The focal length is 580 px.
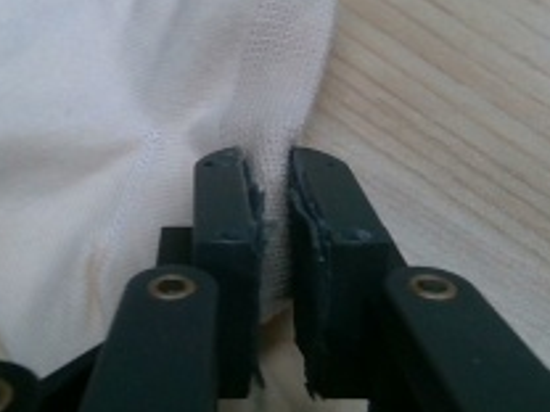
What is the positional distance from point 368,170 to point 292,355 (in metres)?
0.042

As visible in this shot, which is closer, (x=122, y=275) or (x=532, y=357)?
(x=532, y=357)

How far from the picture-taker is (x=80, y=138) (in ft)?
0.327

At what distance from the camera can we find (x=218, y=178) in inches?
3.40

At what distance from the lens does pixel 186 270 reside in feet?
0.231

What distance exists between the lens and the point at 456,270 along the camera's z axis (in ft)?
0.374

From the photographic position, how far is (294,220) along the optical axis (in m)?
0.087

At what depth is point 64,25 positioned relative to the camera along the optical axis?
11.6 cm

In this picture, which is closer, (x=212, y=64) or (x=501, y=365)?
(x=501, y=365)

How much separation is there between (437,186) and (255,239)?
0.188 feet

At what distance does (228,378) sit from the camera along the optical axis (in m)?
0.075

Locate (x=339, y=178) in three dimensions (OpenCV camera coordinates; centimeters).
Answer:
(1.0, -0.4, 8.8)

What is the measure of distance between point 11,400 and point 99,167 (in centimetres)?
5.1

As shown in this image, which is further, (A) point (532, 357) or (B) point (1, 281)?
(B) point (1, 281)

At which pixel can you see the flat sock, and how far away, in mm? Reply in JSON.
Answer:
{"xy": [62, 101], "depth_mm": 104}

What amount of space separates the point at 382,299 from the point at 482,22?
8.9 centimetres

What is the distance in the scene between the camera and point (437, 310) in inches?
2.67

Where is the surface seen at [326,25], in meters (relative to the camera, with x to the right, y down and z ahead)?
(0.011, -0.038, 0.118)
